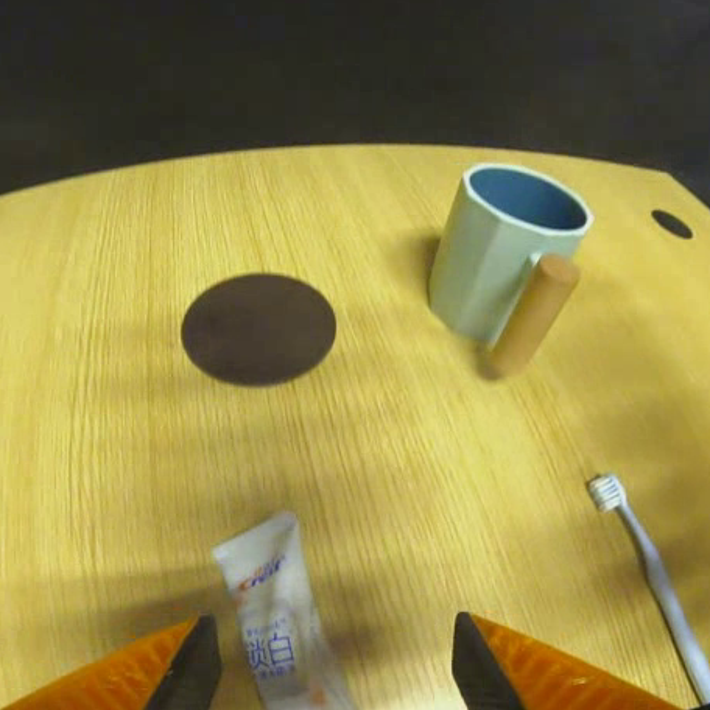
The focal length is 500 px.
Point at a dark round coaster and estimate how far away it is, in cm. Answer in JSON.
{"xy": [262, 313], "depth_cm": 25.8}
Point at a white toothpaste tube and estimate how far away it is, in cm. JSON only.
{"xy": [304, 692], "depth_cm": 14.9}
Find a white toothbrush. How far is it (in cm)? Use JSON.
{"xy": [608, 492], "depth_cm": 21.1}
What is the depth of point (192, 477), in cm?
20.7
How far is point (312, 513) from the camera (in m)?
0.203
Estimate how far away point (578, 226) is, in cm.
21.5
